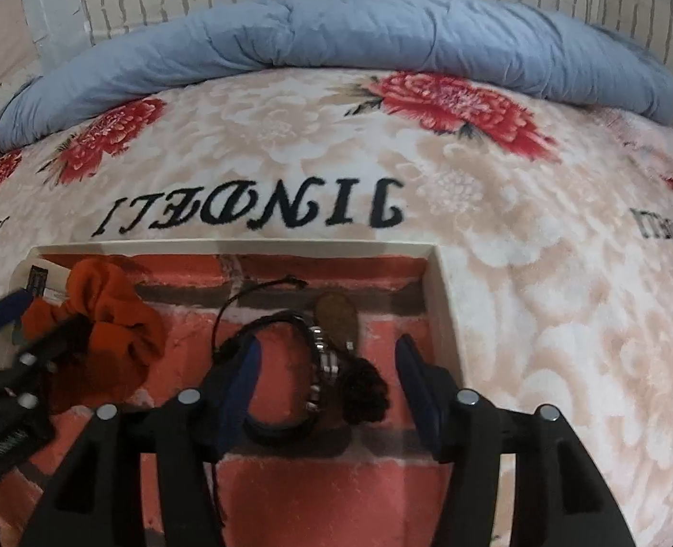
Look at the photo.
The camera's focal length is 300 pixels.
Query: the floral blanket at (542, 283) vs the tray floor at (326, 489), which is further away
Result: the floral blanket
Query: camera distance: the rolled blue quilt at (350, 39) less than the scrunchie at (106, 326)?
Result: no
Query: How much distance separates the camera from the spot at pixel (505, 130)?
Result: 0.293 metres
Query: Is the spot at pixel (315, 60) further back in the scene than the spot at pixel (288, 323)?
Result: yes
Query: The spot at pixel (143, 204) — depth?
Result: 0.226 metres
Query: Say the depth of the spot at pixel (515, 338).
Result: 0.155 metres
